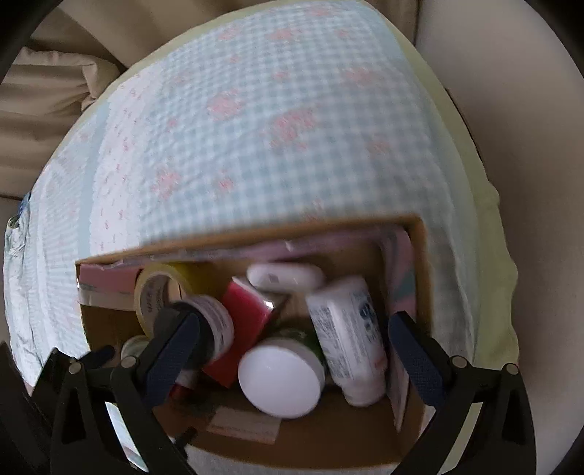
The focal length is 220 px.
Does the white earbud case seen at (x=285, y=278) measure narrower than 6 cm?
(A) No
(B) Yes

B

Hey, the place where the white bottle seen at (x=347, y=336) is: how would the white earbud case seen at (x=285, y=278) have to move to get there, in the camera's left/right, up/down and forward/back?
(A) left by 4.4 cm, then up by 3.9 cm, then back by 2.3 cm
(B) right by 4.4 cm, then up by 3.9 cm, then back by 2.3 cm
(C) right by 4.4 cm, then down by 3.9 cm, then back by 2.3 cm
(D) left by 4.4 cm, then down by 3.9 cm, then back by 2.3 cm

C

